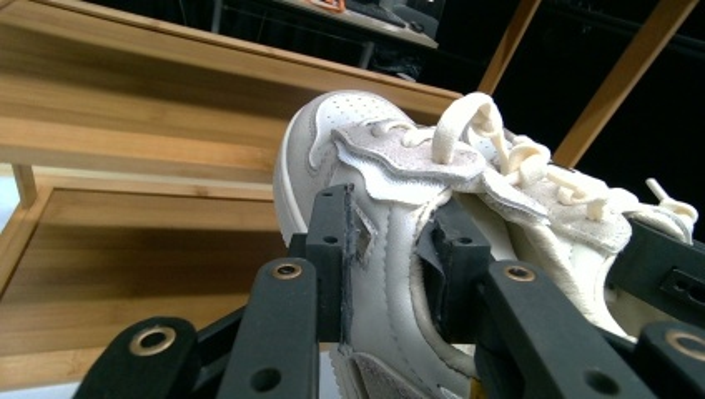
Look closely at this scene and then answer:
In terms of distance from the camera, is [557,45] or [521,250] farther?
[557,45]

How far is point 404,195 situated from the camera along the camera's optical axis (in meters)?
0.09

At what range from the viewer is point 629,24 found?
110.7 cm

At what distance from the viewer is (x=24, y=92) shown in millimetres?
180

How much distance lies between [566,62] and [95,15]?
143.5 centimetres

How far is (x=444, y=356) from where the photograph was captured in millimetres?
80

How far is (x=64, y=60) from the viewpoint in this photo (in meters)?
0.22

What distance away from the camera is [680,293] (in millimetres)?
97

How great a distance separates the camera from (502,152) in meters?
0.14

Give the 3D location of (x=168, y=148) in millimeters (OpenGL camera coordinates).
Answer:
(-89, 25, -173)

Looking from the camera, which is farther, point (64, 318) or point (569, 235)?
point (64, 318)

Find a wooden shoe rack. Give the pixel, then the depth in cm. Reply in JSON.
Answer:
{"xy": [125, 107], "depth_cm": 19.9}

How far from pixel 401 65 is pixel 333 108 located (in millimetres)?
2245

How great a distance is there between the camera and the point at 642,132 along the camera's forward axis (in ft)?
3.56

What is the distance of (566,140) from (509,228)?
0.879ft

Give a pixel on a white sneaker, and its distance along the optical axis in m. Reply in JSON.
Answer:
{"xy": [391, 300], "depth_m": 0.085}

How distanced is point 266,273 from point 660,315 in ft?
0.38

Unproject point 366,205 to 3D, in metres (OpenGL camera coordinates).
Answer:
(0.004, -0.001, -0.097)
